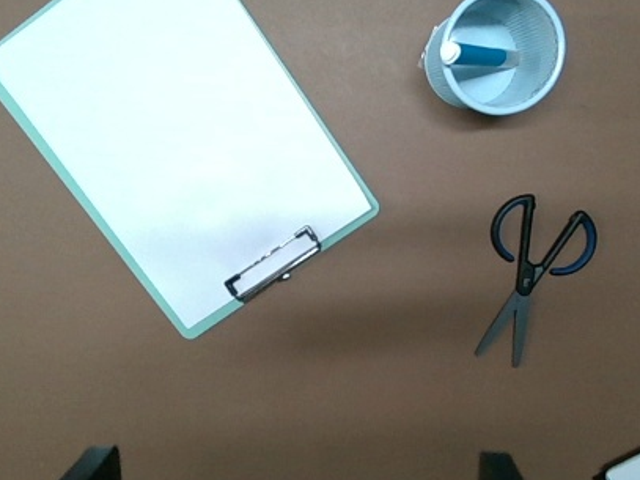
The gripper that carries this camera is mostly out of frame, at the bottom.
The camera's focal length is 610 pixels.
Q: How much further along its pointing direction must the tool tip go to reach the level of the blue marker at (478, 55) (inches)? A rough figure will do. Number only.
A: 14
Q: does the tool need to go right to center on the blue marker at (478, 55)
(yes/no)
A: Yes
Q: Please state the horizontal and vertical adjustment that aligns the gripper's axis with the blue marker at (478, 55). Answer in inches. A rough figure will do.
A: 5 right, 7 up
